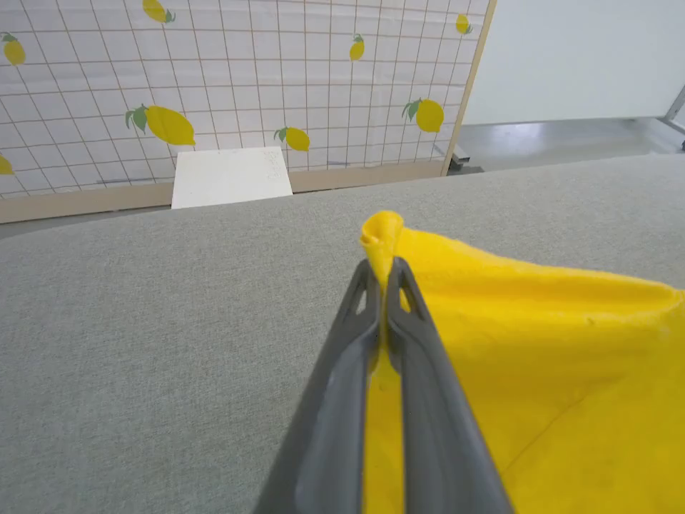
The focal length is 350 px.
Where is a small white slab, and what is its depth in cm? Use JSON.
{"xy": [231, 176], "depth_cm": 71.0}
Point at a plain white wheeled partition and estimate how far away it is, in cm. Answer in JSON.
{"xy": [592, 58], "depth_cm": 112.9}
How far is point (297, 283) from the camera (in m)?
0.261
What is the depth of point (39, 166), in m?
0.667
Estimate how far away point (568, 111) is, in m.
1.262
